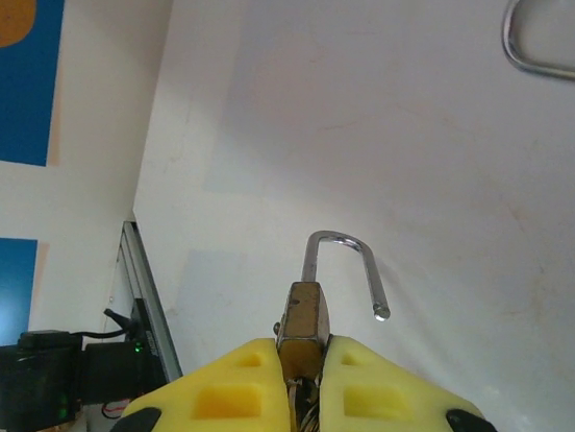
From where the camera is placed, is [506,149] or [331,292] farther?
[331,292]

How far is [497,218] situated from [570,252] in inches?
0.91

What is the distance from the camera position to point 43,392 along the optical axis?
373mm

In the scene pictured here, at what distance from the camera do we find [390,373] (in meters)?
0.075

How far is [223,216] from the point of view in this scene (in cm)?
32.0

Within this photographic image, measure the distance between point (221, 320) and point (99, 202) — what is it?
460 mm

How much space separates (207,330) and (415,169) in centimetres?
22.9

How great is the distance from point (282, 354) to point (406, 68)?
0.130 metres

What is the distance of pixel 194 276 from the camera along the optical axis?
1.199 feet

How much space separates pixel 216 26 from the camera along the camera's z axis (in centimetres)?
38.8

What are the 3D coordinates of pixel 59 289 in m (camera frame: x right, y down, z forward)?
(-0.389, 0.125, 0.704)

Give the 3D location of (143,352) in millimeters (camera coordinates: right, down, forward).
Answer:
(-155, 146, 442)

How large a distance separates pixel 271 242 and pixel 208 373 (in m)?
0.173

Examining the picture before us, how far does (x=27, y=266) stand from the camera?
66.8 centimetres

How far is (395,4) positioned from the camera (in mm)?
174

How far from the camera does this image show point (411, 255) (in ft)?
0.501

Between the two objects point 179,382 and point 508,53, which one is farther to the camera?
point 508,53

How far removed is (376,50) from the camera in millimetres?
182

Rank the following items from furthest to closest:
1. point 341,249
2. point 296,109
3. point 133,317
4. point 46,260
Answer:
point 46,260, point 133,317, point 296,109, point 341,249

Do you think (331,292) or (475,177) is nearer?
(475,177)

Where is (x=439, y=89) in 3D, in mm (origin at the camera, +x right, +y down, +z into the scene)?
(56, -47, 149)

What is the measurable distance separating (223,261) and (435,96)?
20.6 cm

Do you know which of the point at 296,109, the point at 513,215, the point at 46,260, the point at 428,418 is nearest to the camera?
the point at 428,418
